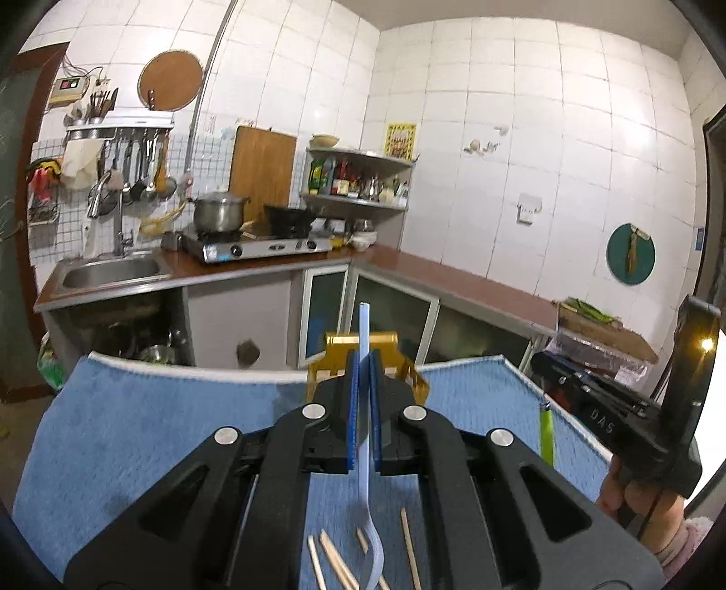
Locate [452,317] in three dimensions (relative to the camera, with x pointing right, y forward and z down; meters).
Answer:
(0.413, 1.241, 0.129)

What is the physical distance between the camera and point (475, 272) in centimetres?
167.7

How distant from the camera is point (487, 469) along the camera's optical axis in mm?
55

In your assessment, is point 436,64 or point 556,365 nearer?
point 556,365

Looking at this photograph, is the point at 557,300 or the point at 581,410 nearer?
the point at 581,410

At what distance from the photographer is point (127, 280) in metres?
0.708

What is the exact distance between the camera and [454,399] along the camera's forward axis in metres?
0.516

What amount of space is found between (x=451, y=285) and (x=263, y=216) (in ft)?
3.777

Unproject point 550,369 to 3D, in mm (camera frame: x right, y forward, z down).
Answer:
(149, 180, 63)

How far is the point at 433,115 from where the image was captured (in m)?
1.642

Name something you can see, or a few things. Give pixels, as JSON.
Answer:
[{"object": "pale blue plastic spoon", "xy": [364, 435]}]

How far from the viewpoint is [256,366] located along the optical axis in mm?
1328

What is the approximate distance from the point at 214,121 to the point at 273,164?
478 mm

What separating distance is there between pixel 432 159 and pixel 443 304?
3.513 feet

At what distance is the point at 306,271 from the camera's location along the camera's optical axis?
131.7 centimetres

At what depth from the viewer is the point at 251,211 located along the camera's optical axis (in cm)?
153.4

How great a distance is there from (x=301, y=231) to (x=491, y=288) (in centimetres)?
106.1
